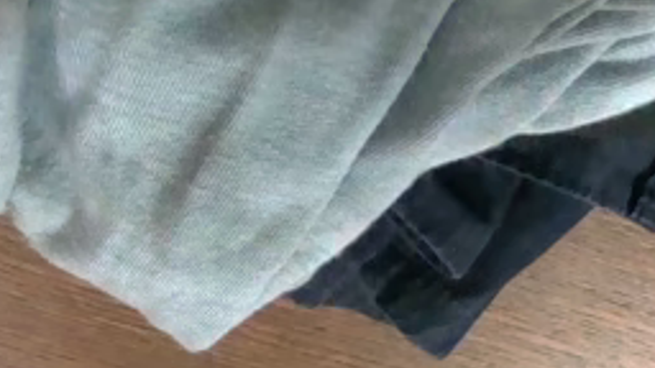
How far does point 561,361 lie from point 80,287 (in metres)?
0.116

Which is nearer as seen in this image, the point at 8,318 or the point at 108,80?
the point at 108,80

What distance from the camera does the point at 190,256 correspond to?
11.9 centimetres

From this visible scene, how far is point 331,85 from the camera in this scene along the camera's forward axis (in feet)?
0.351

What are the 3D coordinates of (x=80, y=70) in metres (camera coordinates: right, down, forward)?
(-0.030, -0.014, 0.105)

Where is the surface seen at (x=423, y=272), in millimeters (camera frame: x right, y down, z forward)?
(21, 19, 179)

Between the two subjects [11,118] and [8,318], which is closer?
[11,118]

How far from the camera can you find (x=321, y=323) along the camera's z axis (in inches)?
7.93

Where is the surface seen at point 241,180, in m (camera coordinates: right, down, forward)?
(-0.011, -0.001, 0.111)

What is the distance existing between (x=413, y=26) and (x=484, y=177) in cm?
6.5

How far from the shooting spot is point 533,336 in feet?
0.665

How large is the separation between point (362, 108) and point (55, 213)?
4.7 centimetres

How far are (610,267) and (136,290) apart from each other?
0.119 meters

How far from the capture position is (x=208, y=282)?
0.122 metres

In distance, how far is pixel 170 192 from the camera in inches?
4.47

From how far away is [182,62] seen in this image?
103 millimetres

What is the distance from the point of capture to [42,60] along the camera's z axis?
104mm

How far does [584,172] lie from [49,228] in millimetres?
94

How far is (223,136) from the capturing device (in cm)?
10.8
